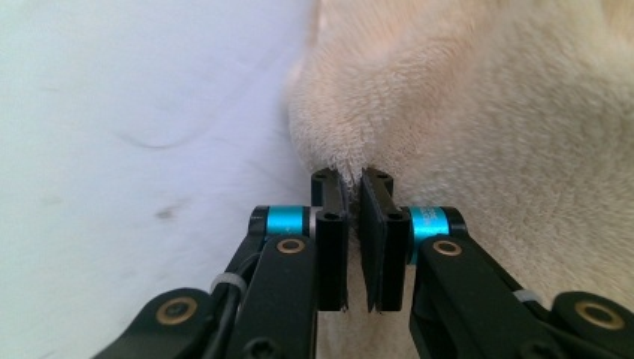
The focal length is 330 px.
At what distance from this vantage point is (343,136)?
12.7 cm

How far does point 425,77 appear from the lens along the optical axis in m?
0.140

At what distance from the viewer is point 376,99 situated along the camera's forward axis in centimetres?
13.6

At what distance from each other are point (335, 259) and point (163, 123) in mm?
117

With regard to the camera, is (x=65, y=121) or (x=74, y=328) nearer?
(x=74, y=328)

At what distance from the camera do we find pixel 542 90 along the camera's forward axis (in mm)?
125

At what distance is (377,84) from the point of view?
5.47 inches

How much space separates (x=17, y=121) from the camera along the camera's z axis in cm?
16.4

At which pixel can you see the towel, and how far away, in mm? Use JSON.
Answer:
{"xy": [485, 112], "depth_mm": 128}

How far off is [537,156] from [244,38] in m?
0.147

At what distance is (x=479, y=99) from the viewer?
0.132 m

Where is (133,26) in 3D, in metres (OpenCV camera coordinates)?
(-0.105, -0.088, 0.184)

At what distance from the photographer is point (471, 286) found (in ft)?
0.201

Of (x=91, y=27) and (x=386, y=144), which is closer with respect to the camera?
(x=386, y=144)

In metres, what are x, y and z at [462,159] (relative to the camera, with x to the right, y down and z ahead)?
(0.055, -0.008, 0.123)

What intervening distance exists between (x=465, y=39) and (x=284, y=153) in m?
0.098

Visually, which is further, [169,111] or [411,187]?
[169,111]

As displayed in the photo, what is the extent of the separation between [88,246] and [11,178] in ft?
0.190
